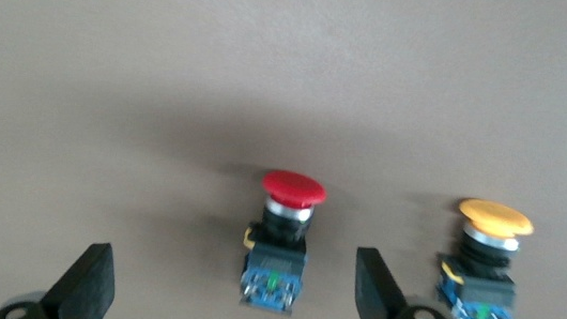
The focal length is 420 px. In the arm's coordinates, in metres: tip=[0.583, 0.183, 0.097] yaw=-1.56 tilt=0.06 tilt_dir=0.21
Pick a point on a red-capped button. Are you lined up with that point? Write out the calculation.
Red-capped button: at (292, 190)
Spot straight below the gripper: (249, 189)
Error right in the image ≈ 0.026 m
Error up in the image ≈ 0.005 m
Image right, in the arm's axes = (cos(yaw), sin(yaw)) = (cos(-1.56), sin(-1.56)) = (0.011, -1.000)
Image up, in the arm's axes = (-sin(yaw), cos(yaw)) = (1.000, 0.011)
Move = error right × image right + error up × image up = 0.026 × (0.011, -1.000) + 0.005 × (1.000, 0.011) = (0.005, -0.026) m
New position = tip + move = (0.583, 0.183) + (0.005, -0.026) = (0.588, 0.157) m
Length of the move = √(0.005² + (-0.026)²) = 0.026 m
Lined up (within 0.02 m)? 0.026 ≥ 0.02, so no
